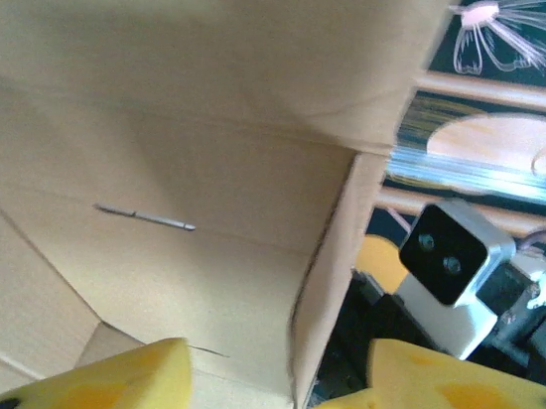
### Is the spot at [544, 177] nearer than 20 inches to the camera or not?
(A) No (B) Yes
A

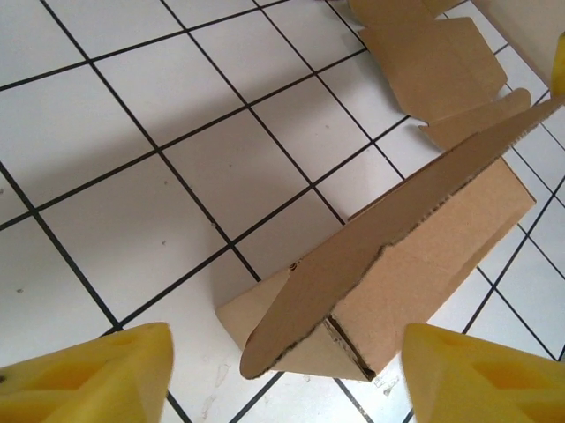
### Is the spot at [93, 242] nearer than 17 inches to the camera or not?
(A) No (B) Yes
B

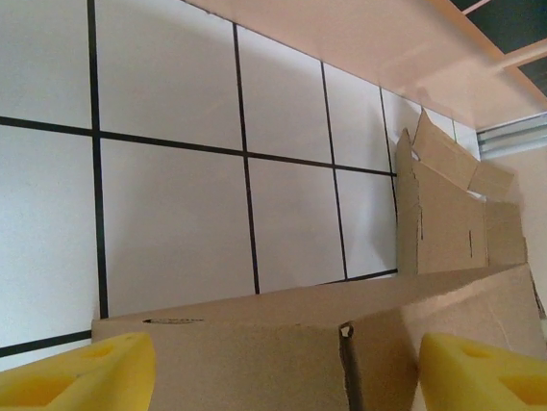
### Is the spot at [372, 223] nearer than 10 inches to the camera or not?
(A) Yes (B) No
B

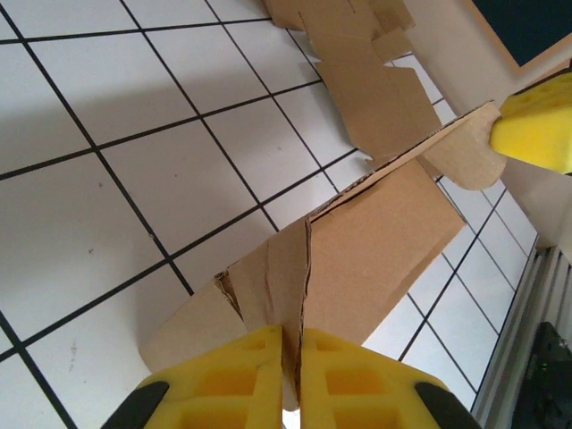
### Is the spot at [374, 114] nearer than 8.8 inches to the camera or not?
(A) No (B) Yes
A

